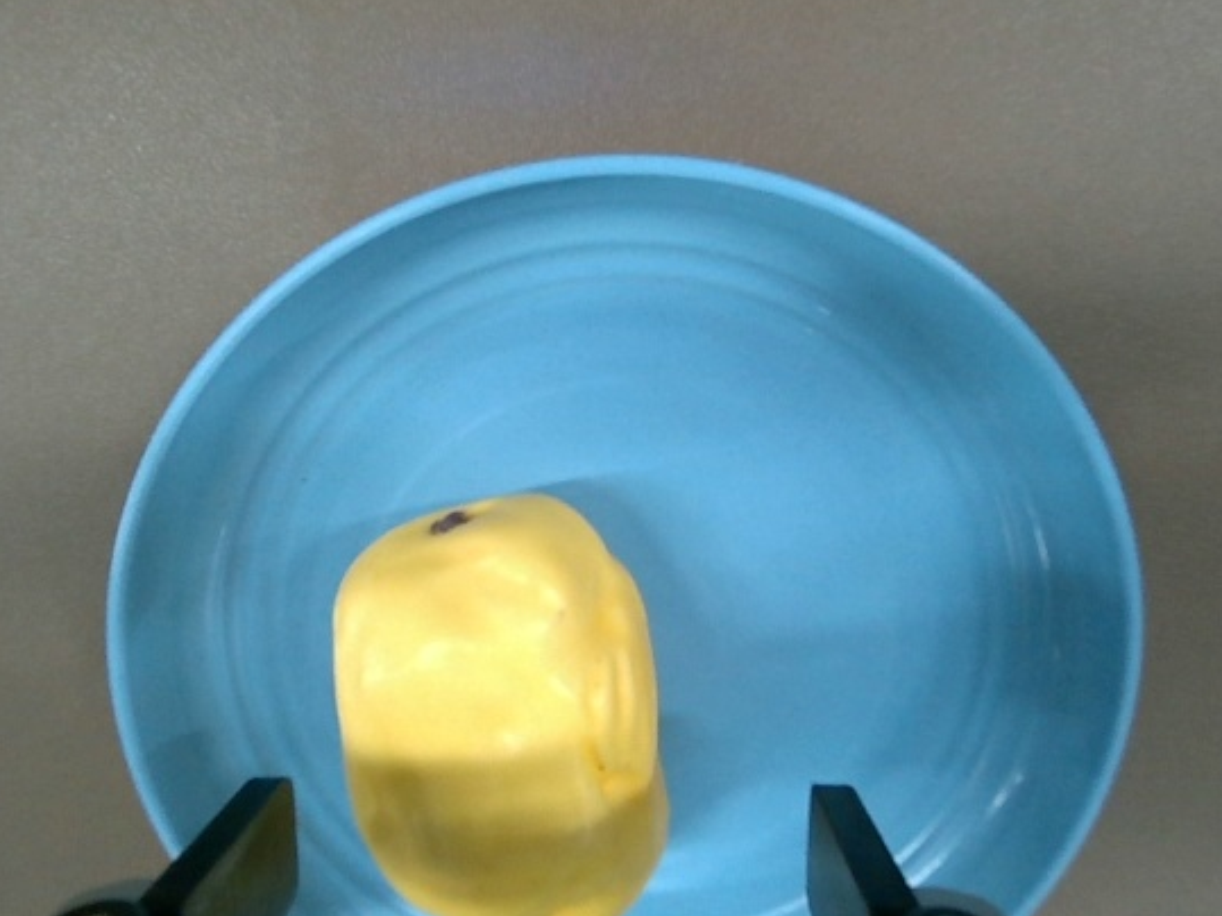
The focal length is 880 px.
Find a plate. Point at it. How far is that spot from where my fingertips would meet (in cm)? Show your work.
Where the fingertips would meet: at (560, 803), depth ≈ 16.4 cm
Plate: at (846, 475), depth ≈ 17.8 cm
Ahead = object depth - fingertip depth = 17.8 - 16.4 = 1.4 cm
Right of the fingertips ≈ 5.7 cm
Down from the fingertips ≈ -6.2 cm
Distance = sqrt(ahead^2 + right^2 + down^2) = sqrt(1.4^2 + 5.7^2 + (-6.2)^2) = 8.5 cm
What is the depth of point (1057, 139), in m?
0.166
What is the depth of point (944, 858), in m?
0.191
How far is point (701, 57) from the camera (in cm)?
16.2
